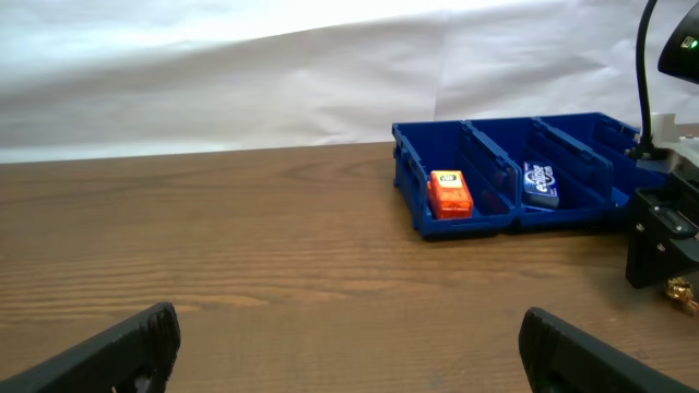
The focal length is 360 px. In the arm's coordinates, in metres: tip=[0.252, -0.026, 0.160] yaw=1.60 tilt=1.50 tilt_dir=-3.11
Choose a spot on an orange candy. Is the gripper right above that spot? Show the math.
Orange candy: pixel (448, 193)
Where the gripper would land: below the image
Offset right in the image ≈ 0.096 m
Offset up in the image ≈ 0.275 m
Image right, in the arm's axes = (cos(yaw), sin(yaw)) = (cos(1.60), sin(1.60)) = (-0.029, 1.000)
Image up, in the arm's axes = (-sin(yaw), cos(yaw)) = (-1.000, -0.029)
Move = offset right × image right + offset up × image up = 0.096 × (-0.029, 1.000) + 0.275 × (-1.000, -0.029) = (-0.278, 0.088) m
Target = tip + move = (0.252, -0.026) + (-0.278, 0.088) = (-0.026, 0.062) m
Length of the move = √((-0.278)² + 0.088²) = 0.292 m
Lined up (within 0.02 m)? 0.292 ≥ 0.02, so no
